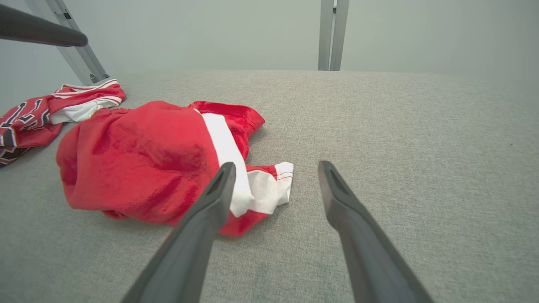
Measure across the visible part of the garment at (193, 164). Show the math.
True size ≈ 22.7 cm
Endpoints: (60, 144), (291, 179)
Apparent size = sqrt((291 - 60)^2 + (179 - 144)^2) = 234 px
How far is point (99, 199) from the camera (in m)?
0.171
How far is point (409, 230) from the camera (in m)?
0.176
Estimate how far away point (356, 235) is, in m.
0.069
